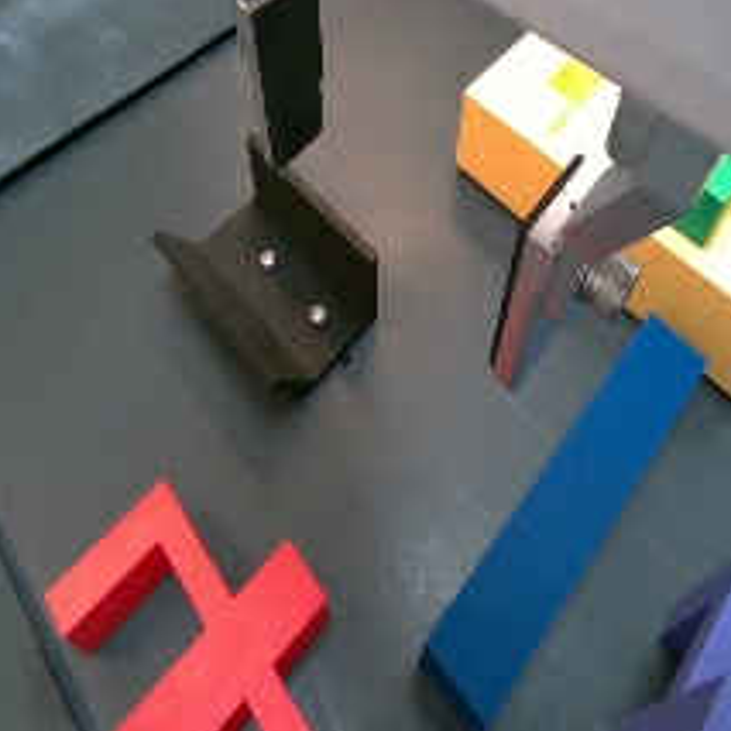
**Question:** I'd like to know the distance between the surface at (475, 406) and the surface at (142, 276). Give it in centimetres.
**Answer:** approximately 24cm

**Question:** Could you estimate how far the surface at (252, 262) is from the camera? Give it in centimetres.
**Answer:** approximately 37cm

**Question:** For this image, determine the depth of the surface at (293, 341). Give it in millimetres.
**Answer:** approximately 343mm

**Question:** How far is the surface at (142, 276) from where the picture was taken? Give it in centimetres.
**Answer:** approximately 37cm

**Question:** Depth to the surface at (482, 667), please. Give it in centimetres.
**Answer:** approximately 24cm

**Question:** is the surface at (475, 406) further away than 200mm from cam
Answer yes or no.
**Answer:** yes

